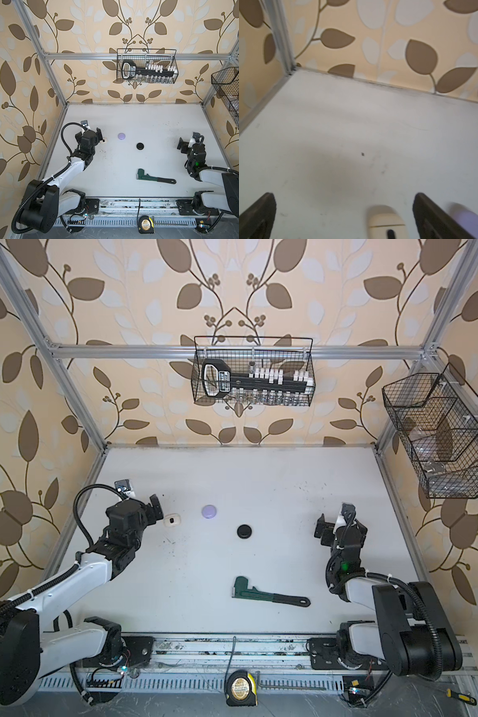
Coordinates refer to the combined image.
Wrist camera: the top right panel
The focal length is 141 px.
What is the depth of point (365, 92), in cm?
42.5
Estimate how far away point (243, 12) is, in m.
0.337
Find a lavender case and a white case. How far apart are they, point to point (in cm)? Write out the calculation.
Lavender case: pixel (469, 224), depth ≈ 20.7 cm
White case: pixel (386, 226), depth ≈ 19.7 cm
Difference across the image ≈ 12.6 cm
Depth difference = 20.7 - 19.7 = 1.0 cm
Distance = √(difference across the image² + depth difference²) = √(12.6² + 1.0²) = 12.6 cm
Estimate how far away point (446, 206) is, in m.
0.239
